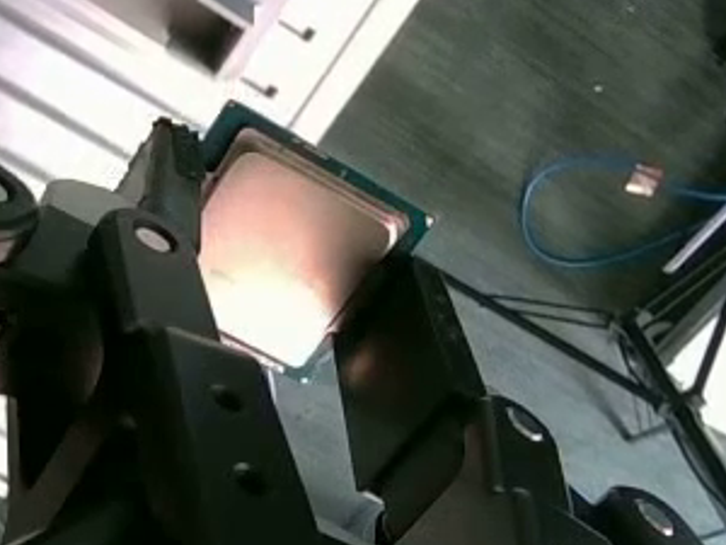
[request] Pick the farther one: pixel (x=533, y=509) or the chip at (x=294, y=245). Answer in a sentence.
[reply] Depth comparison of pixel (x=533, y=509) and the chip at (x=294, y=245): the farther is the chip at (x=294, y=245).
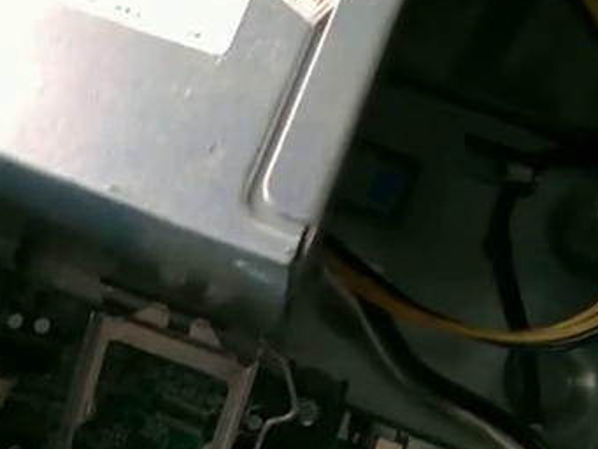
[request] Pick the farther one: pixel (x=551, y=114) or the power supply at (x=60, y=53). Answer in a sentence.
[reply] Depth comparison of pixel (x=551, y=114) and the power supply at (x=60, y=53): the farther is pixel (x=551, y=114).
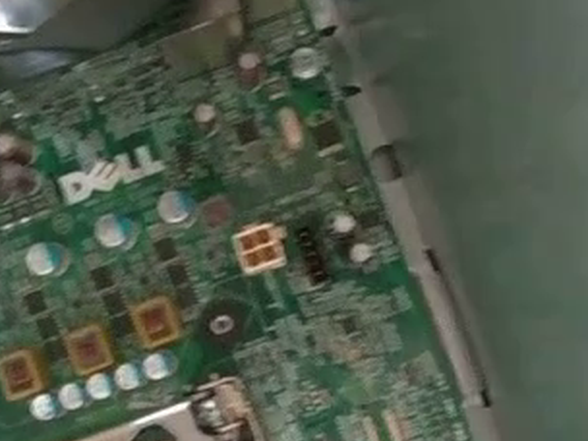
[request] Pick the farther one: pixel (x=142, y=298) or pixel (x=556, y=153). Answer in a sentence.
[reply] Depth comparison of pixel (x=142, y=298) and pixel (x=556, y=153): the farther is pixel (x=142, y=298).
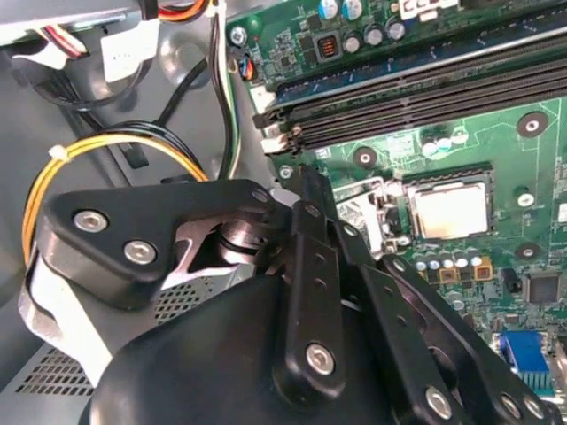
[request] Pick the farther one: the motherboard at (x=496, y=80) or the cpu at (x=451, y=212). Answer in a sentence.
[reply] Depth comparison of the motherboard at (x=496, y=80) and the cpu at (x=451, y=212): the farther is the cpu.
